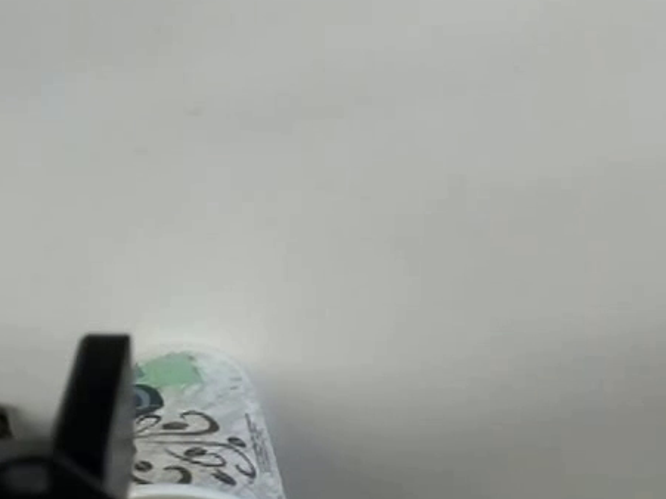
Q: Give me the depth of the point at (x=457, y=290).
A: roughly 15.9 in
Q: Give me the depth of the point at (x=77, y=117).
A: roughly 14.3 in
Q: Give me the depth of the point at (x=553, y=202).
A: roughly 15.5 in
